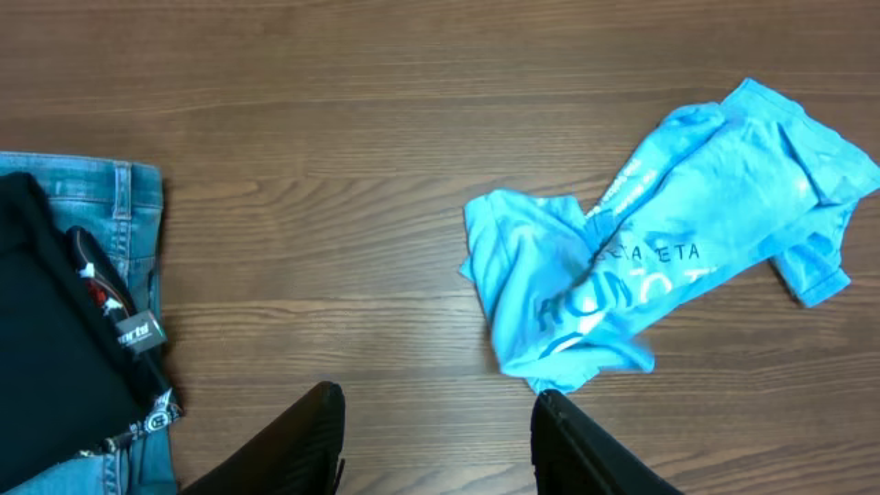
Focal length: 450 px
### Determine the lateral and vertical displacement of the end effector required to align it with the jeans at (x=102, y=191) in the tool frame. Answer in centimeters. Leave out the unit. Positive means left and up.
(28.8, -5.0)

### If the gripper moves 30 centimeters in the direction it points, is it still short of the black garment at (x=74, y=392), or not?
No.

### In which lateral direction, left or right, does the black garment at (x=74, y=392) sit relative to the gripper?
left

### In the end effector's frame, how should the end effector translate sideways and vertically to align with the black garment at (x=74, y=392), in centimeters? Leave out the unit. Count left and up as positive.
(25.4, -15.2)

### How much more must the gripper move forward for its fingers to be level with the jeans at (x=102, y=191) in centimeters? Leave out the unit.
28.7

